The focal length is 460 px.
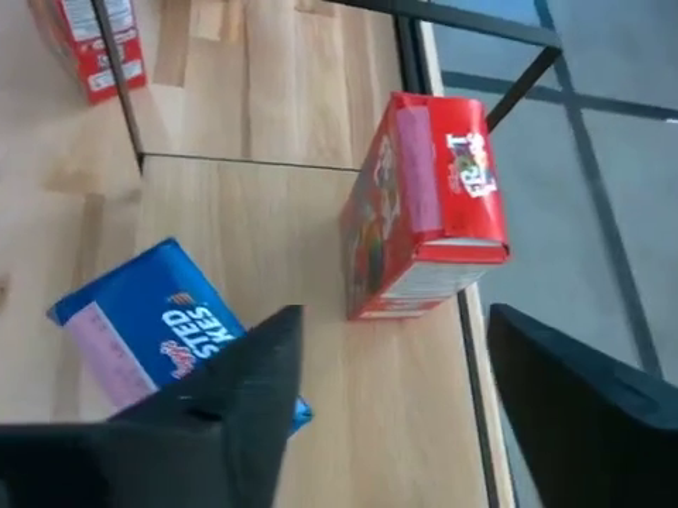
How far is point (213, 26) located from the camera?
0.39 meters

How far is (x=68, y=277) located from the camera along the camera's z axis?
0.952 ft

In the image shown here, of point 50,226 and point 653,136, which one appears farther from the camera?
point 653,136

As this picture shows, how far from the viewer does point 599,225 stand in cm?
149.2

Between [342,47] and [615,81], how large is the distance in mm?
1880

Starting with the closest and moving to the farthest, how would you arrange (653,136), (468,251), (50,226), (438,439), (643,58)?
(468,251)
(438,439)
(50,226)
(653,136)
(643,58)

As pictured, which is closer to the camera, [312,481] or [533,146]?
[312,481]

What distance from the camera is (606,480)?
0.06 metres

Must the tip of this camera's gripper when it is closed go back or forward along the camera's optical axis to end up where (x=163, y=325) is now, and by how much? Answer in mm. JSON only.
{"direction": "forward", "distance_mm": 21}

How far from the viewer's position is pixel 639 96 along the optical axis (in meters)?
1.81

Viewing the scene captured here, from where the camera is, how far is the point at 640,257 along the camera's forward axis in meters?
1.48

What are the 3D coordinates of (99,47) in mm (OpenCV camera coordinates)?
(-150, -130, 294)

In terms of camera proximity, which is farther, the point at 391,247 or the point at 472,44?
the point at 472,44

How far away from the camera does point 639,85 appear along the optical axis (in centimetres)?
184.4

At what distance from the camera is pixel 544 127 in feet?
5.27

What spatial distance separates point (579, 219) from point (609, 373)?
161.3 centimetres

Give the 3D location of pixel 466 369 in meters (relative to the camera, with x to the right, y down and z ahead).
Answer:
(0.079, 0.071, 0.280)

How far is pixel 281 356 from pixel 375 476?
19.3 cm

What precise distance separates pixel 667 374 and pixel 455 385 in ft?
4.74

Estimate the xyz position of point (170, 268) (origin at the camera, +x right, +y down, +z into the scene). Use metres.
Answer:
(-0.049, 0.004, 0.137)

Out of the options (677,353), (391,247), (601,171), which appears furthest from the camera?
(601,171)

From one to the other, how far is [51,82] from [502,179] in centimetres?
135.5

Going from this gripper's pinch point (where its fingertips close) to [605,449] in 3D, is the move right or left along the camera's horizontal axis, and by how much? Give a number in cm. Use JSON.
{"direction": "right", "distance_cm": 2.1}

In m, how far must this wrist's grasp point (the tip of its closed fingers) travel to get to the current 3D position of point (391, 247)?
0.08

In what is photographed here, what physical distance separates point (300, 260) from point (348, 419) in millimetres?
96

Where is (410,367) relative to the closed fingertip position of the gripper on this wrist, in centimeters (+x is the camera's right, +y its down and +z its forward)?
(2.6, 5.0, 16.3)

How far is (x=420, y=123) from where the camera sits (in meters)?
0.18
